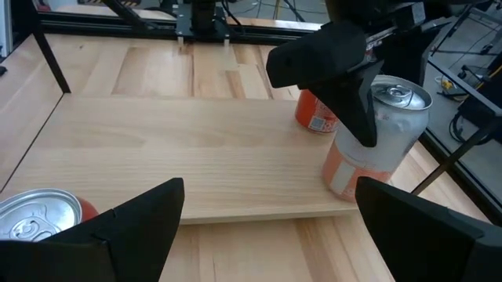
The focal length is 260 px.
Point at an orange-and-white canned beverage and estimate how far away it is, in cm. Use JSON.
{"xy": [368, 151], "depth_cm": 23.4}
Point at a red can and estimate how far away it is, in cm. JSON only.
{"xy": [314, 117], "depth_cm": 33.4}
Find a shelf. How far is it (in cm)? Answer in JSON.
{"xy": [197, 157], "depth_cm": 30.2}
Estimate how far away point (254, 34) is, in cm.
65.1
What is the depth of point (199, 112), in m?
0.359
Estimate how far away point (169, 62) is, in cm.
52.9
